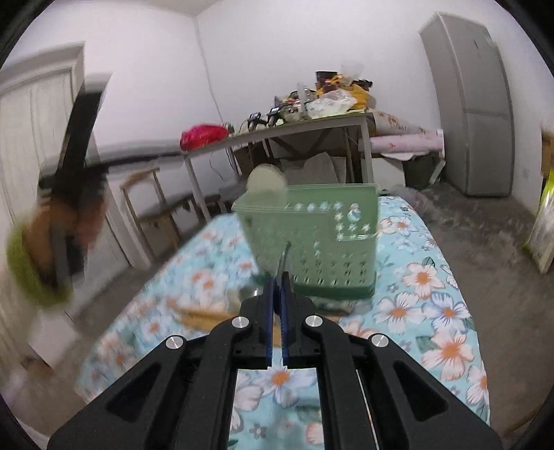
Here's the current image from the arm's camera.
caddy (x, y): (x=312, y=239)
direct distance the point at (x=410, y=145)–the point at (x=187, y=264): 189.4 centimetres.
